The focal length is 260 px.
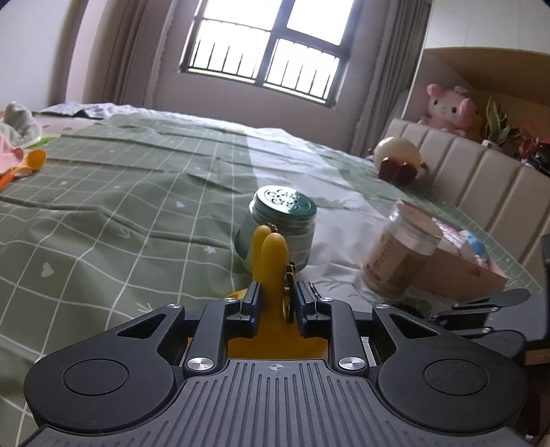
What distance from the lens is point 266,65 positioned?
190.0 centimetres

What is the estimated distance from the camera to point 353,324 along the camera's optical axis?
0.082 m

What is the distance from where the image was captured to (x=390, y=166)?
38.30 inches

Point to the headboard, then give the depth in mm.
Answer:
(447, 162), 920 mm

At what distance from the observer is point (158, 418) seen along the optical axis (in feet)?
0.127

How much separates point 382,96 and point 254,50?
3.867 ft

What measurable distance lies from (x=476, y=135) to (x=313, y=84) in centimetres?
145.6

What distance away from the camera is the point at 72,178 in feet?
1.006

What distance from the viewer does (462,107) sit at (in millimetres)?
1050

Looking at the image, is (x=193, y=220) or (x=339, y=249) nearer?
(x=193, y=220)

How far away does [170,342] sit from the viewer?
0.238ft

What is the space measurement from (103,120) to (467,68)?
1.945 meters

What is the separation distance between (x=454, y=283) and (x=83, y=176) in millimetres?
598

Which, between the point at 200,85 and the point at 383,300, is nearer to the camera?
the point at 383,300

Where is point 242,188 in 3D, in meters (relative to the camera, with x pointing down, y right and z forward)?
(-0.069, -0.061, 0.460)

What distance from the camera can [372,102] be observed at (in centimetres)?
196.6

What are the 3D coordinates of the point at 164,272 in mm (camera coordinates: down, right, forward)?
(42, -104, 221)

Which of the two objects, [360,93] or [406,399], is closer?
[406,399]
